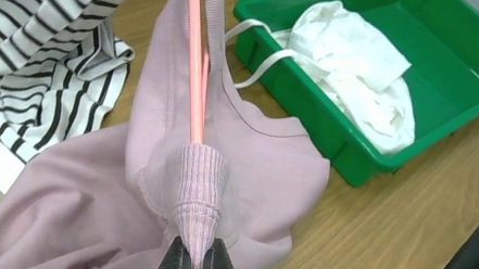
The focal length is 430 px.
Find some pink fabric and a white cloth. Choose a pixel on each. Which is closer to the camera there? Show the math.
Pink fabric: pixel (85, 225), depth ≈ 32.5 cm
White cloth: pixel (345, 54), depth ≈ 49.8 cm
Compare the depths: 32.5 < 49.8
Answer: pink fabric
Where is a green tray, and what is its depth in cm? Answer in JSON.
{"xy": [469, 67], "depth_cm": 62.6}
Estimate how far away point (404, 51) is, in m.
0.61
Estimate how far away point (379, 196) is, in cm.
45.0
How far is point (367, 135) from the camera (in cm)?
45.0
